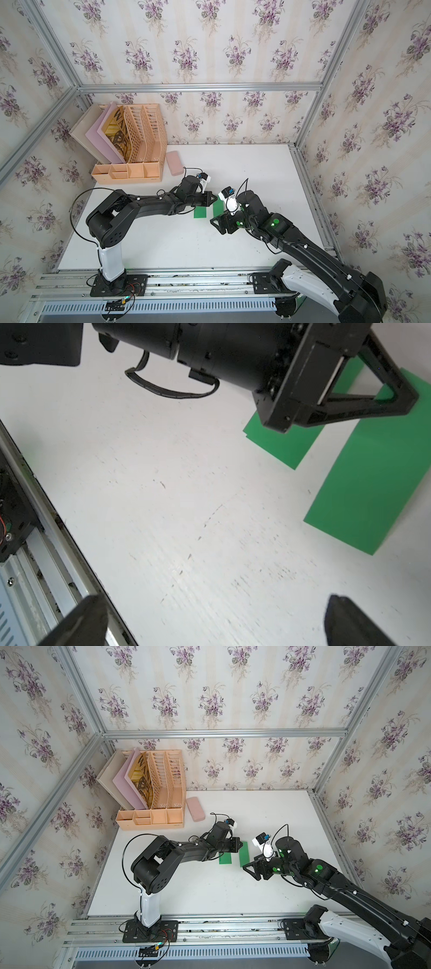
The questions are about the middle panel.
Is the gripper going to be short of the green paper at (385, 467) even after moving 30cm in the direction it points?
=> no
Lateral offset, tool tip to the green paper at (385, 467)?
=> 12.6cm to the right
